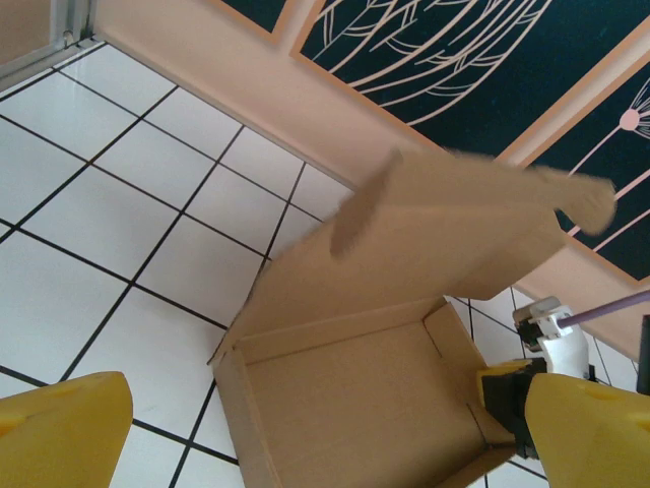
Identify whether the box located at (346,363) is left or right of the gripper in the image.
1: right 2: left

1

